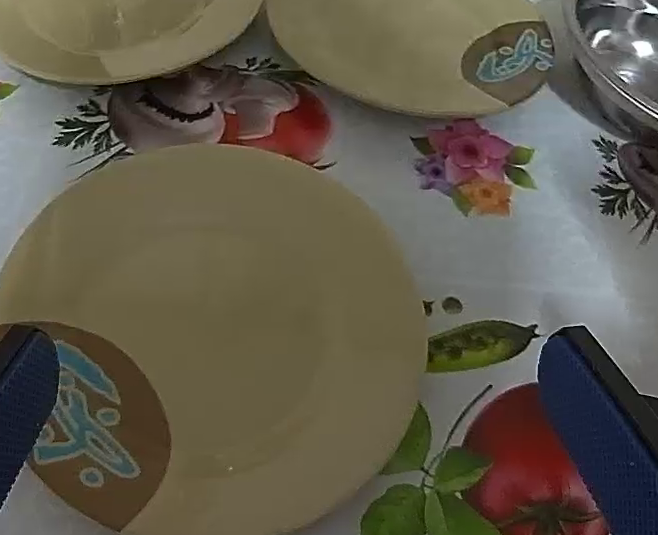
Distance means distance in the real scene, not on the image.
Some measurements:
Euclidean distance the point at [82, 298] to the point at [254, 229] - 6.8 centimeters
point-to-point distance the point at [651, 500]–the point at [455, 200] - 18.8 centimeters
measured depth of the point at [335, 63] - 26.5 centimeters
